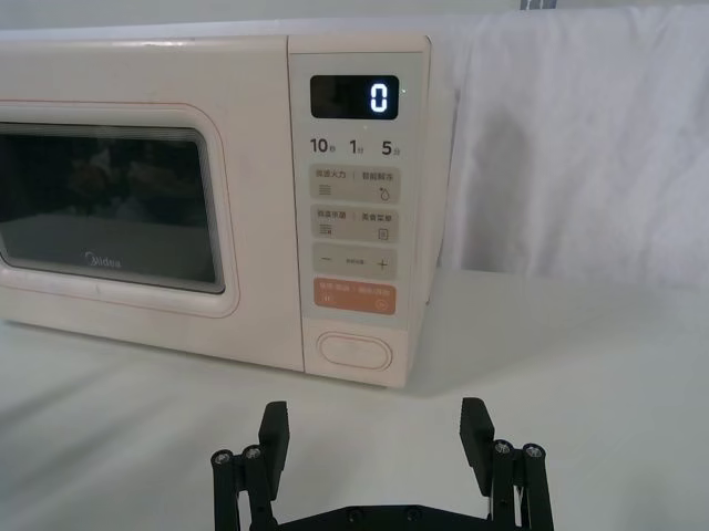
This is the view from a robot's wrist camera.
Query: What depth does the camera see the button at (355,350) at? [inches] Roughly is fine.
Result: It's 13 in away.
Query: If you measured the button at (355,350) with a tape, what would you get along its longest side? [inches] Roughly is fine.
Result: It measures roughly 2 in.
